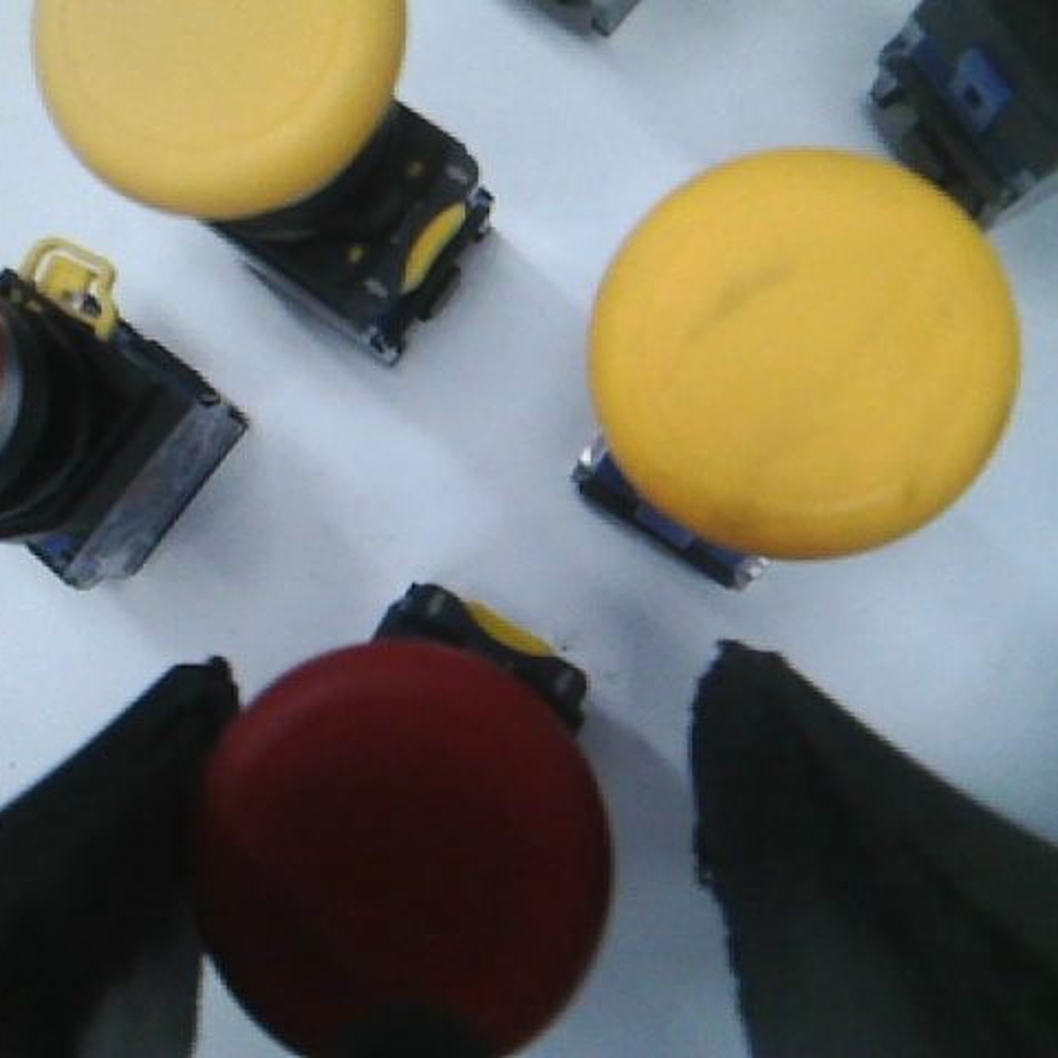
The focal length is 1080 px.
In a selfie-style mirrored version of this photo, is the yellow button at (805, 336) on the right side?
no

If the picture stays fixed, which way must the frame move to put the yellow button at (805, 336) in the centre, right or left?
right

